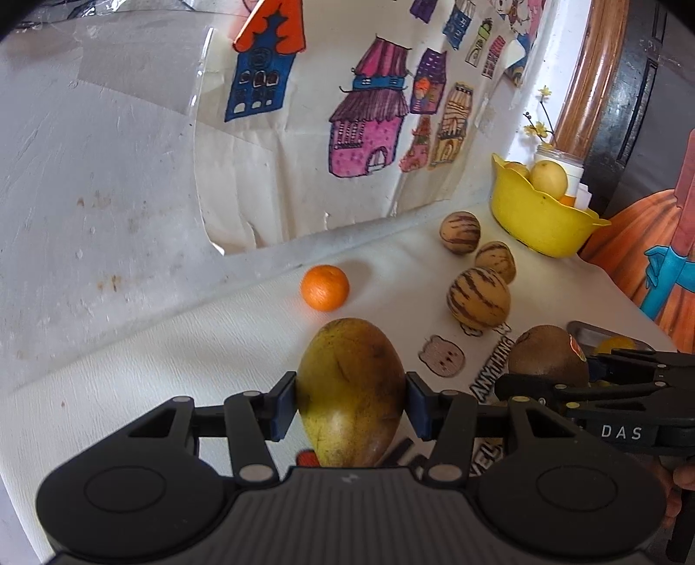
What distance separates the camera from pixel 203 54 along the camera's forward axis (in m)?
0.10

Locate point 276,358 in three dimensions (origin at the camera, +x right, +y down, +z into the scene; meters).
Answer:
(-0.043, 0.033, 0.181)

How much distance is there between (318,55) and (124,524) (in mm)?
211

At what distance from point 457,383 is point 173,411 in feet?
0.57

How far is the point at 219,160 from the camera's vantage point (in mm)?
145

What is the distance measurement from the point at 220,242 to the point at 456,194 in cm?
37.5

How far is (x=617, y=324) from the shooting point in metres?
0.34

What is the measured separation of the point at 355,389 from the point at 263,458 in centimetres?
5.6

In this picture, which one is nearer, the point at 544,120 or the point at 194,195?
the point at 194,195

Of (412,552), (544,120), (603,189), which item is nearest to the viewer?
(412,552)

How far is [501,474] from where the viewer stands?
5.5 cm

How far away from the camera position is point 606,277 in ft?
1.51

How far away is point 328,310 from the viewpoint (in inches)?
8.62

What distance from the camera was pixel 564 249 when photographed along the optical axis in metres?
0.40

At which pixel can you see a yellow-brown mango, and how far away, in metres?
[352,391], 0.117 metres

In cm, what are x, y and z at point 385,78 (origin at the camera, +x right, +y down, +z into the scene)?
(2.5, -16.0, 18.9)

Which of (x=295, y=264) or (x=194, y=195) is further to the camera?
(x=295, y=264)

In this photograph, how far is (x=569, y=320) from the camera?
30.6cm
